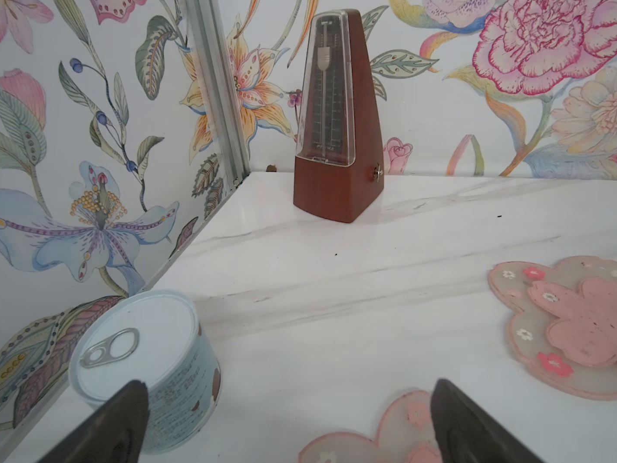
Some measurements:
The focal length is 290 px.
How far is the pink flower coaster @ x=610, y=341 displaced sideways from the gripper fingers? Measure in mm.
Right: 226 mm
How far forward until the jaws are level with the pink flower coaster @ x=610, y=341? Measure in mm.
Approximately 86 mm
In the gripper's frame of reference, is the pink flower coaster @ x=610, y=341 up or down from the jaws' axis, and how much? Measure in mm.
Down: 67 mm
